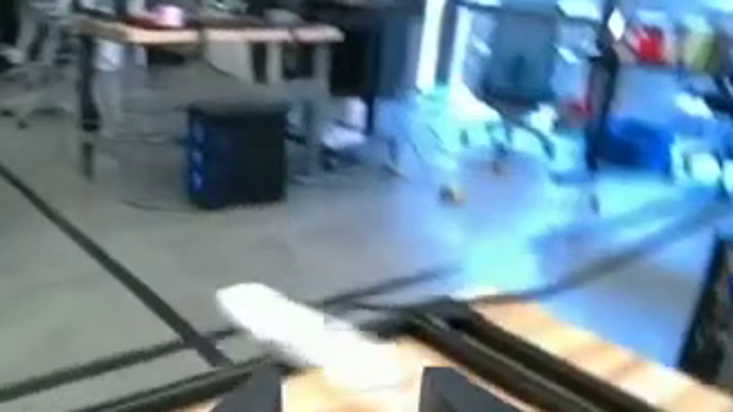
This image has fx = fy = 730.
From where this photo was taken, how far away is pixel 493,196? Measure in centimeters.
444.9 cm.
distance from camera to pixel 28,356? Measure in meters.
2.232 m.
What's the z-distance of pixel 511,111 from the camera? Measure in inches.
211.6 in.
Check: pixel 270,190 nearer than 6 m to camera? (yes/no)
Yes.
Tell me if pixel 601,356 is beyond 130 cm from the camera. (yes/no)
No.
